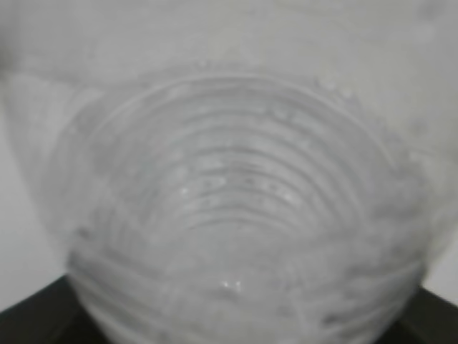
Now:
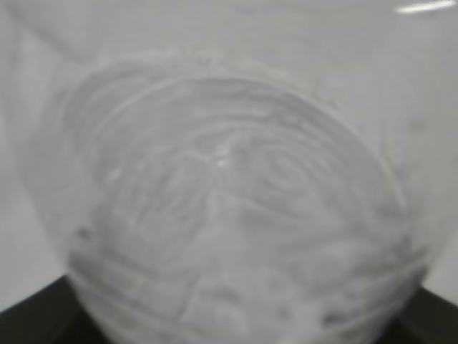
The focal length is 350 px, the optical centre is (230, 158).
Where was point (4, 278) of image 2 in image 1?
[13, 288]
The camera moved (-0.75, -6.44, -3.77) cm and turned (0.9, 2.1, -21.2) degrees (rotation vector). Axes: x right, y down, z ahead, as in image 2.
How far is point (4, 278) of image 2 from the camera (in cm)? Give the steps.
In image 1: (13, 288)
Lens distortion: small
With the camera's turn undone = (13, 288) rotated by (-0.9, -2.1, 21.2) degrees = (-41, 205)
Parallax in y = 205 - 278 = -73 px
Pixels from centre = 205 - 158 = 47 px
Depth = (focal length · move down - pixels from centre · move ahead) / parallax = (350 · (-6.44) - 47 · (-3.77)) / (-73) = (-2254 - (-177.19)) / (-73) = -2076.81 / (-73) = 28.4 cm
